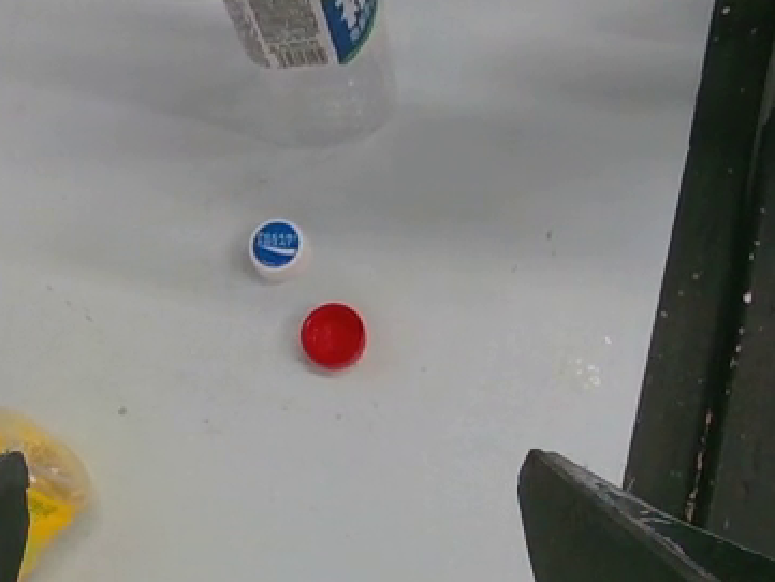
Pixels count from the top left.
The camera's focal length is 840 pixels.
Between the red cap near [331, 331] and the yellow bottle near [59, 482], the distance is 151 millimeters.
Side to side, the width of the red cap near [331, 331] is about 32 millimeters.
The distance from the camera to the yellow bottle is 400 millimeters.
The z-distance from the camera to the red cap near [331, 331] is 418 millimeters.
